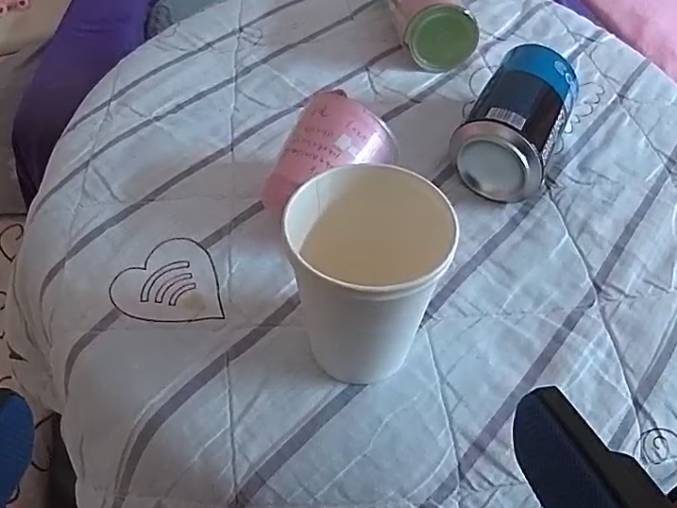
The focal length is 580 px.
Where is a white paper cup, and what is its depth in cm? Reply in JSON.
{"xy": [368, 236], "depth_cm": 25.7}
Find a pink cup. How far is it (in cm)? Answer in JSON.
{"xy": [337, 129], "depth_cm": 32.1}
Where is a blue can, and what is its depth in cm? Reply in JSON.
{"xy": [520, 112], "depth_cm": 32.5}
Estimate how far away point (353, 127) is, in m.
0.323
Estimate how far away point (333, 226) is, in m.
0.256
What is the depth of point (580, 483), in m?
0.081
